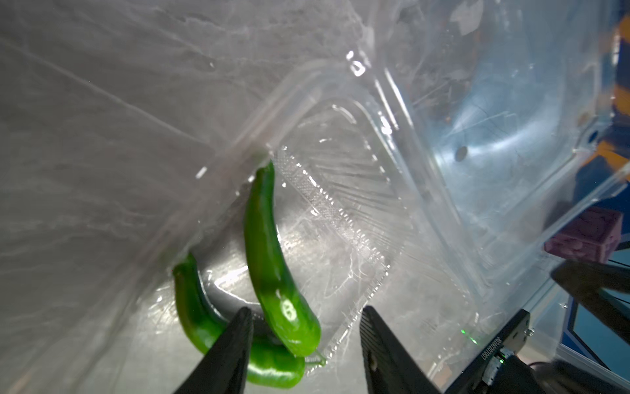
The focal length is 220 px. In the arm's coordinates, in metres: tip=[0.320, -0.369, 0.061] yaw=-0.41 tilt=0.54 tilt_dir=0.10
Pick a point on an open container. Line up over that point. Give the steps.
Open container: at (358, 211)
Going straight down, the gripper lands at: (291, 292)
Error right in the image ≈ 0.060 m
Error up in the image ≈ 0.025 m
Image right, in the arm's axes = (cos(yaw), sin(yaw)) = (cos(-0.41), sin(-0.41)) = (0.917, -0.399)
Image up, in the arm's axes = (-sin(yaw), cos(yaw)) = (0.399, 0.917)
Move = error right × image right + error up × image up = 0.060 × (0.917, -0.399) + 0.025 × (0.399, 0.917) = (0.065, -0.001) m
New position = tip + move = (0.320, -0.369) + (0.065, -0.001) = (0.385, -0.370) m
Distance to move = √(0.065² + (-0.001)²) = 0.065 m
Lined up already (within 0.02 m)? 0.065 ≥ 0.02, so no
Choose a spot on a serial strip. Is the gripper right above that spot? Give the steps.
Serial strip: at (490, 344)
Going straight down, the gripper lands at: (291, 292)
Error right in the image ≈ 0.318 m
Error up in the image ≈ -0.199 m
Image right, in the arm's axes = (cos(yaw), sin(yaw)) = (cos(-0.41), sin(-0.41)) = (0.917, -0.399)
Image up, in the arm's axes = (-sin(yaw), cos(yaw)) = (0.399, 0.917)
Move = error right × image right + error up × image up = 0.318 × (0.917, -0.399) + (-0.199) × (0.399, 0.917) = (0.212, -0.309) m
New position = tip + move = (0.320, -0.369) + (0.212, -0.309) = (0.532, -0.678) m
Distance to move = √(0.212² + (-0.309)²) = 0.375 m
Lined up (within 0.02 m)? 0.375 ≥ 0.02, so no
